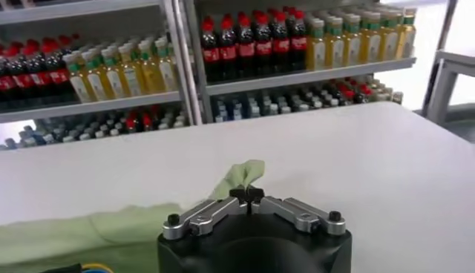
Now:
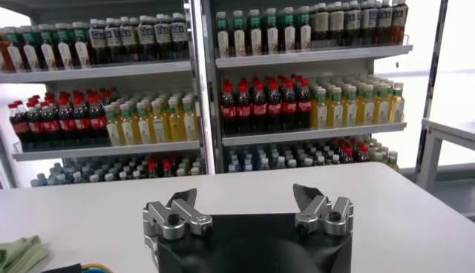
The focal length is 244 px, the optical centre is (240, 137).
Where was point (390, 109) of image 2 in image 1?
[399, 42]
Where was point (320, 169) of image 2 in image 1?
[317, 114]
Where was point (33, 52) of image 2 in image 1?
out of view
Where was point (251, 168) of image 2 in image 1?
[241, 118]
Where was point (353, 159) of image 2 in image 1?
[354, 103]
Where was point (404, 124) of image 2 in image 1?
[413, 59]
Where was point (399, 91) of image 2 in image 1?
[411, 19]
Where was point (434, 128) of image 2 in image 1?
[451, 61]
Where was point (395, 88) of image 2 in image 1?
[406, 15]
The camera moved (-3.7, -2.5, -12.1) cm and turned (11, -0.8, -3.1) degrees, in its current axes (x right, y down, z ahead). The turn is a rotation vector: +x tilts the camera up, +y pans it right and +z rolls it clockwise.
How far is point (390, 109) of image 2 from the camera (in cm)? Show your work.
In image 1: (399, 42)
Lens distortion: small
Corrected for the turn = (399, 42) rotated by (-11, 0.8, 3.1) degrees = (399, 100)
Disparity in x = 399 - 390 = 9 px, too small to triangulate
Estimated depth: about 116.1 cm
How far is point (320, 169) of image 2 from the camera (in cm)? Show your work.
In image 1: (317, 114)
Lens distortion: small
Corrected for the turn = (317, 114) rotated by (-11, 0.8, 3.1) degrees = (321, 165)
Disparity in y = 165 - 169 = -4 px, too small to triangulate
Estimated depth: about 62.9 cm
